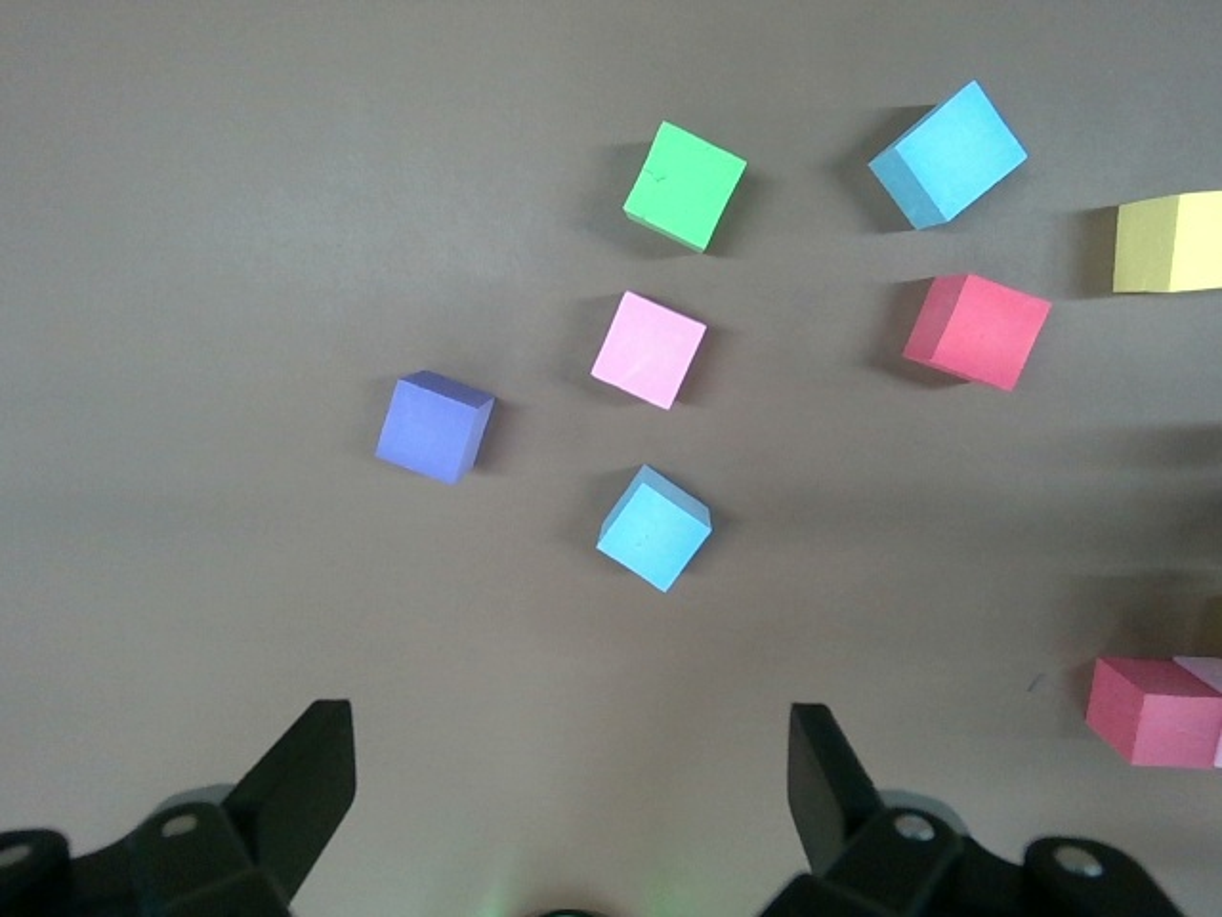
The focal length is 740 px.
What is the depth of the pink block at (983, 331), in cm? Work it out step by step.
True span: about 7.5 cm
Opposite edges: (923, 309), (1030, 349)
Span in the image = sqrt((1030 - 923)^2 + (349 - 309)^2) = 114 px
Distance from the camera = focal length * true span / span in the image = 740 * 7.5 / 114 = 48.7 cm
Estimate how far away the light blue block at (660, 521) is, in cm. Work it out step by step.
True span: about 6.7 cm
Opposite edges: (629, 568), (680, 492)
Span in the image = sqrt((680 - 629)^2 + (568 - 492)^2) = 92 px
Distance from the camera = focal length * true span / span in the image = 740 * 6.7 / 92 = 53.9 cm
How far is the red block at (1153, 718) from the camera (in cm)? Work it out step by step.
True span: about 8.1 cm
Opposite edges: (1152, 764), (1156, 659)
Span in the image = sqrt((1156 - 1152)^2 + (764 - 659)^2) = 105 px
Distance from the camera = focal length * true span / span in the image = 740 * 8.1 / 105 = 57.1 cm
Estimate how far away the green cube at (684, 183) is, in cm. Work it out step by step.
True span: about 6.1 cm
Opposite edges: (661, 231), (705, 142)
Span in the image = sqrt((705 - 661)^2 + (231 - 142)^2) = 99 px
Distance from the camera = focal length * true span / span in the image = 740 * 6.1 / 99 = 45.6 cm
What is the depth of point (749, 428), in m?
0.570
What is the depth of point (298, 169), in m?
0.542
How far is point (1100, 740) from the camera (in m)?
0.616
